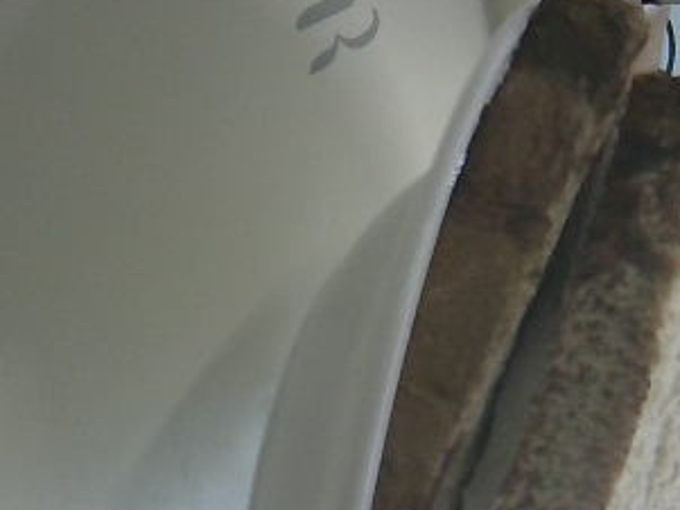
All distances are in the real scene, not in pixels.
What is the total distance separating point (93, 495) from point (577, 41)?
0.117m

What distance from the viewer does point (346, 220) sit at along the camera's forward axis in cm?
25.2

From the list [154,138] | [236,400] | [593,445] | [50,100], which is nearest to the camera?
[593,445]

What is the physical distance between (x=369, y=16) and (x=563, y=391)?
12.6cm

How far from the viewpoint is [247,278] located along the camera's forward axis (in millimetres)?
223

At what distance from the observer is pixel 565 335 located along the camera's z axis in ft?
0.476

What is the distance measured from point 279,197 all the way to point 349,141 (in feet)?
0.093

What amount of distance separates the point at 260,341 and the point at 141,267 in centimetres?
4.6

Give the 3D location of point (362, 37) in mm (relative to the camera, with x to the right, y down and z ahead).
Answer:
(5, -50, 243)

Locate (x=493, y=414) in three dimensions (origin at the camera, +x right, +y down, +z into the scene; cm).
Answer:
(2.0, 2.1, 14.4)

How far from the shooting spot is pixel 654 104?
155mm

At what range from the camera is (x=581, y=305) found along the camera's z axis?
0.479 feet

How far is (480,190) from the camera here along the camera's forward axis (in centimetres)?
14.9

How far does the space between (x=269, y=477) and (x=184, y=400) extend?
0.060 m

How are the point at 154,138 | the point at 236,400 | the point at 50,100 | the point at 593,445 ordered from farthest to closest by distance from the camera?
the point at 236,400 > the point at 154,138 > the point at 50,100 > the point at 593,445

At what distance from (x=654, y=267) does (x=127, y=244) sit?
91mm

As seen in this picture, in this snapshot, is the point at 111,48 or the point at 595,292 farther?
the point at 111,48

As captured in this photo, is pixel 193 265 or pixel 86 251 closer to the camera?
pixel 86 251

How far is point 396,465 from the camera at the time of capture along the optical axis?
13.9 centimetres

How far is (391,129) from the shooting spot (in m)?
0.263

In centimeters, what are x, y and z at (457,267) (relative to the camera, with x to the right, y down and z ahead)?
(1.6, 0.2, 14.6)

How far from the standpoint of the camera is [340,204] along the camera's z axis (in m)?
0.249
